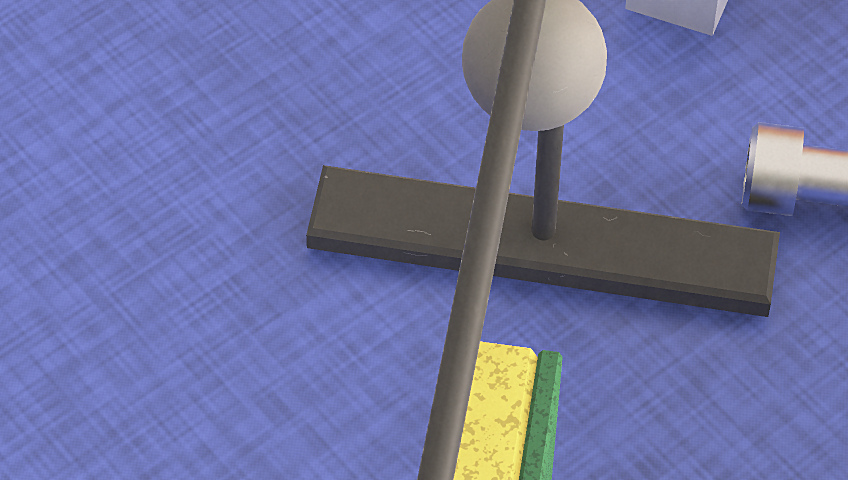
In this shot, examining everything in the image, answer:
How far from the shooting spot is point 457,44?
1.032m

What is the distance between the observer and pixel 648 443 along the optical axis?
0.939 metres

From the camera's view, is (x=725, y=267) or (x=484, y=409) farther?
(x=725, y=267)

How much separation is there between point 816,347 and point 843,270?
33 millimetres

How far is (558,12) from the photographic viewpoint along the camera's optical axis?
762mm

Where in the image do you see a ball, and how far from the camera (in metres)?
[556, 61], 0.759 metres

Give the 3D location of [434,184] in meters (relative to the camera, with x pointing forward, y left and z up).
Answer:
(0.983, -0.004, 0.019)

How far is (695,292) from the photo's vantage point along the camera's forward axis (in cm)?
96.1

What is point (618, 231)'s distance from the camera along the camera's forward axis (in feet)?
3.190

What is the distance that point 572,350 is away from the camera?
95.9 centimetres

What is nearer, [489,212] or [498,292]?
[489,212]

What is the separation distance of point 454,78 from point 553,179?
9.7 cm

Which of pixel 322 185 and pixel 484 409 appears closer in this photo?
pixel 484 409

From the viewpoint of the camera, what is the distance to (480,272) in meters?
0.680

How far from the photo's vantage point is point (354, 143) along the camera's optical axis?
3.304 ft

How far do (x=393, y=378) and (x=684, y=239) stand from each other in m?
0.111

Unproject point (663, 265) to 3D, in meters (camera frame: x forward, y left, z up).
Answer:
(0.965, -0.081, -0.009)
